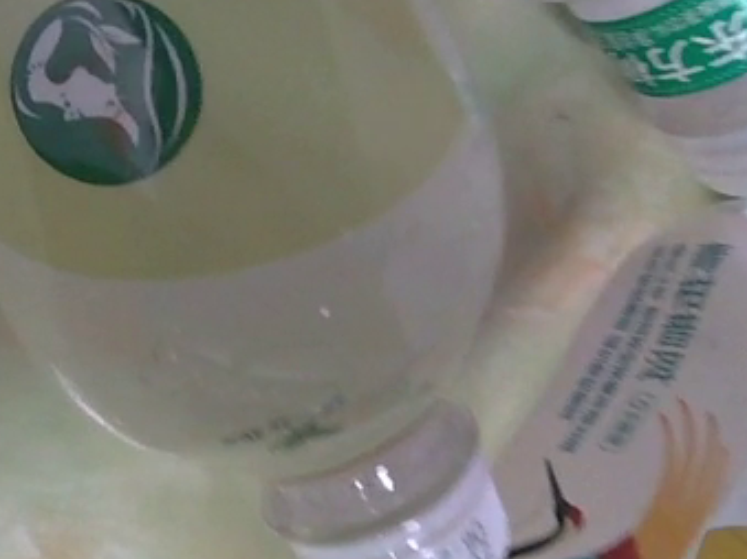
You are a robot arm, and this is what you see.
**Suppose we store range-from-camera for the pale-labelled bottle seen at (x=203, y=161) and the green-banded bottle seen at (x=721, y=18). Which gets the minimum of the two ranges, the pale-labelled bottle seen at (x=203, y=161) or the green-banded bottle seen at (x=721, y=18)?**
The pale-labelled bottle

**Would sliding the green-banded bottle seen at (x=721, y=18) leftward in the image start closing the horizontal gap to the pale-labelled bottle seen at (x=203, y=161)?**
Yes

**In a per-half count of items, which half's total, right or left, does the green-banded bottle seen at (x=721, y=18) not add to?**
Left

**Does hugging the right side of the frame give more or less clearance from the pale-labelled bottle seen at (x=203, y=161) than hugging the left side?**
More

